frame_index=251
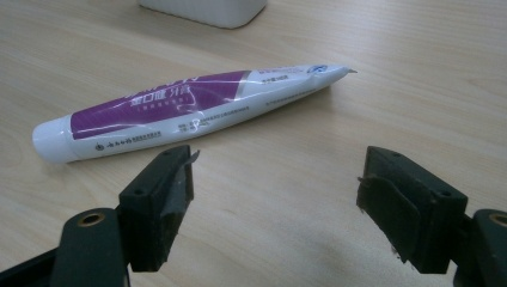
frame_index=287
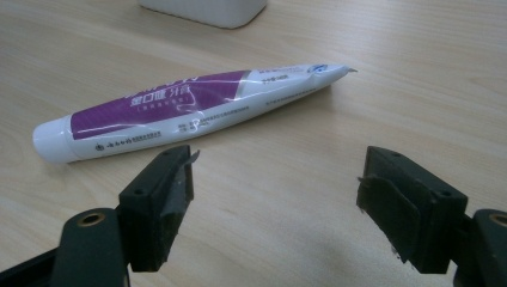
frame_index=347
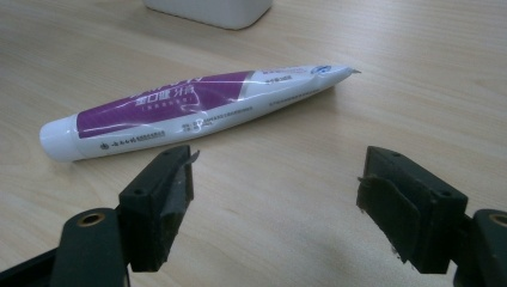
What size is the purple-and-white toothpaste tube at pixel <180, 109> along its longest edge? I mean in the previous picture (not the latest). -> About 0.19 m.
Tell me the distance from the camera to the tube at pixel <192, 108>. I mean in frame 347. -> The depth is 0.16 m.
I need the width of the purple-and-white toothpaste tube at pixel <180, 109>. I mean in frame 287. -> Looks like 0.04 m.
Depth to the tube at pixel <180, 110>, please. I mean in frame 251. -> I'd estimate 0.16 m.
